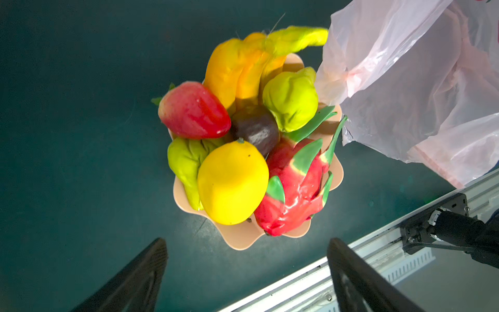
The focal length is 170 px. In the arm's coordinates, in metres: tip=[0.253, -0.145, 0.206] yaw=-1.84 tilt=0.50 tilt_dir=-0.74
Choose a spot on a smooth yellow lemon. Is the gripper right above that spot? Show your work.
Smooth yellow lemon: pixel (232, 183)
Spot straight below the gripper: (230, 210)
Gap right in the picture ≈ 0.001 m
Gap up in the picture ≈ 0.023 m
Picture right, in the arm's axes = (cos(yaw), sin(yaw)) = (cos(-1.84), sin(-1.84)) = (-0.266, -0.964)
Picture up, in the arm's axes = (-sin(yaw), cos(yaw)) = (0.964, -0.266)
Move = gap right × picture right + gap up × picture up = 0.001 × (-0.266, -0.964) + 0.023 × (0.964, -0.266) = (0.022, -0.007) m
Goal = tip + move = (0.253, -0.145) + (0.022, -0.007) = (0.275, -0.152) m
Length of the move = √(0.022² + (-0.007)²) = 0.023 m
Lined up (within 0.02 m)? 0.023 ≥ 0.02, so no
